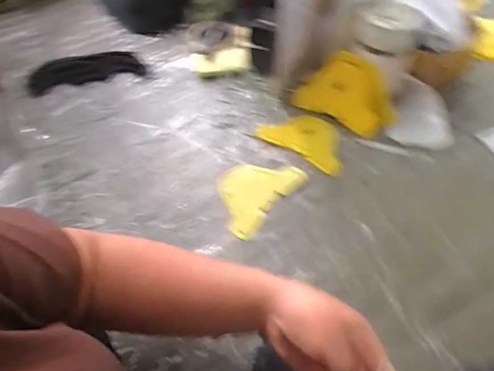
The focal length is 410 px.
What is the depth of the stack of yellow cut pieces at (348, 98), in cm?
68.0
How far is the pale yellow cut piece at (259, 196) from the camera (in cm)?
60.7
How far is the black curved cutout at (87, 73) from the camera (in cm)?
78.6
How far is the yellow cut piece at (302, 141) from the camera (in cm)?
66.8
